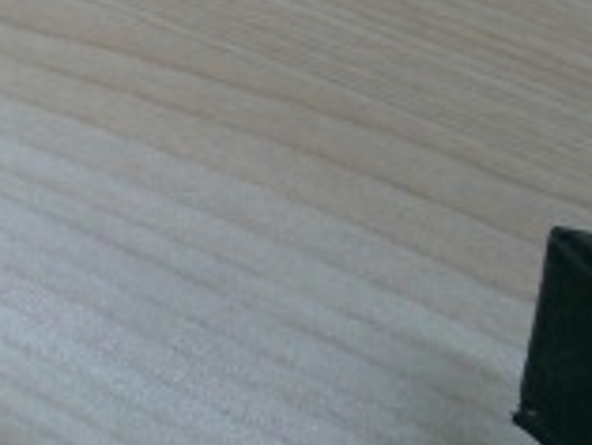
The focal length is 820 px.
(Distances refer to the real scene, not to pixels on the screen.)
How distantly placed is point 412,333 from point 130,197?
0.05 metres

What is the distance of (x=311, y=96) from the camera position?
14.8 cm

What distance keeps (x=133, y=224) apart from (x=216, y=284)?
0.058ft

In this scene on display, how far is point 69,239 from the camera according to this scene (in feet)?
0.44

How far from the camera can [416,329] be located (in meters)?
0.13

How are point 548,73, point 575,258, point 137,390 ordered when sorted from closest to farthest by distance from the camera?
point 575,258 → point 137,390 → point 548,73

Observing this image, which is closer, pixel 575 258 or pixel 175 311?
pixel 575 258

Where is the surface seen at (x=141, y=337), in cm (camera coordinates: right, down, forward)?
(-2.5, 1.8, 12.8)

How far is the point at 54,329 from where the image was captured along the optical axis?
12.7 centimetres

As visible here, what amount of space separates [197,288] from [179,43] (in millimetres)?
48

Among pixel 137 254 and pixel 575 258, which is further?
pixel 137 254

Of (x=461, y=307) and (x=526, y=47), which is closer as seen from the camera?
(x=461, y=307)

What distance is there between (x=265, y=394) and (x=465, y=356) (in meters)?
0.03

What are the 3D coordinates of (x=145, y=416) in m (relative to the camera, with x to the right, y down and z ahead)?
(-0.023, 0.030, 0.123)

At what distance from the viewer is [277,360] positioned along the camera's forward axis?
129 mm

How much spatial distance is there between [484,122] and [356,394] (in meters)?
0.05

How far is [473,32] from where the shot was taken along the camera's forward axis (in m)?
0.15

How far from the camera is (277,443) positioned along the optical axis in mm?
124

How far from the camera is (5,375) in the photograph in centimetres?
12.4

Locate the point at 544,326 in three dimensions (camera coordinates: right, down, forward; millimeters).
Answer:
(26, 11, 98)

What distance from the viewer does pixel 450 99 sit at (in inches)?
5.88

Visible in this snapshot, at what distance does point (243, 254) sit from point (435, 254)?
0.03 metres

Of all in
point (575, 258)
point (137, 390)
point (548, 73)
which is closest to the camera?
point (575, 258)
